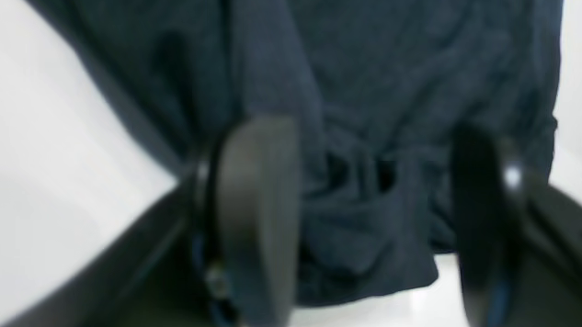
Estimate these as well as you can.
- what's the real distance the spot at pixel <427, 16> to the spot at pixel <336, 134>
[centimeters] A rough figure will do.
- About 9 cm, straight-line.
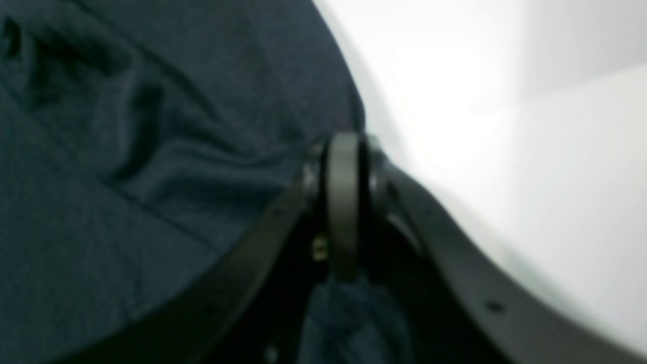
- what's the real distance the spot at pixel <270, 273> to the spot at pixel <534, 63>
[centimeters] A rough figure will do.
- About 15 cm, straight-line.
